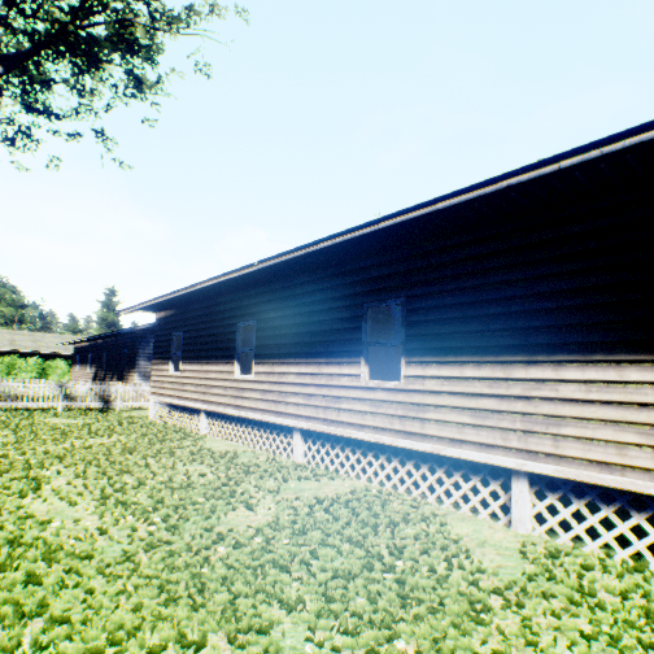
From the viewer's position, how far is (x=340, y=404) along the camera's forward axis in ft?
27.4

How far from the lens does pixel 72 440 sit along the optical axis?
1096 centimetres

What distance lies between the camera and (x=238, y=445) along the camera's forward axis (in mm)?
11236

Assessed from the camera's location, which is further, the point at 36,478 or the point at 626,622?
the point at 36,478

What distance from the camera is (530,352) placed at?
5.70 meters

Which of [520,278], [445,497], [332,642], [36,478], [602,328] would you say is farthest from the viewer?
[36,478]

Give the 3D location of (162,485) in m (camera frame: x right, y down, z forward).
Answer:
(-2.83, 2.74, 6.95)

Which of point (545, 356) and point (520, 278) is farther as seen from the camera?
point (520, 278)

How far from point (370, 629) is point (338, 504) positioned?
316 cm

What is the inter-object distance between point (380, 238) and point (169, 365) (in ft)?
37.1

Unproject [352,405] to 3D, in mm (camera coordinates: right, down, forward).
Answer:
(489, 1556, 8096)

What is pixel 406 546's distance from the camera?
4.81 meters

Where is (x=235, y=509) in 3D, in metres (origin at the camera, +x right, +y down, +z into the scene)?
(-1.32, 2.64, 5.83)

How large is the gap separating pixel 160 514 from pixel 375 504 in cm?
312

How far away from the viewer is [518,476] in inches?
220

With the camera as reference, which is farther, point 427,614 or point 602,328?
point 602,328

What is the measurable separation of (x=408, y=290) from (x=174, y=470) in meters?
5.68

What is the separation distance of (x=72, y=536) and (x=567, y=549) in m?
5.89

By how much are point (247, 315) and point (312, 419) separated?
398cm

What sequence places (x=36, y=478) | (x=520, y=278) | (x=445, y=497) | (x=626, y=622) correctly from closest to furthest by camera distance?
(x=626, y=622) < (x=520, y=278) < (x=445, y=497) < (x=36, y=478)

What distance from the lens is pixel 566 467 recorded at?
5.18 meters

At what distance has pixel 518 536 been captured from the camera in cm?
534

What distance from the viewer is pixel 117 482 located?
698 cm
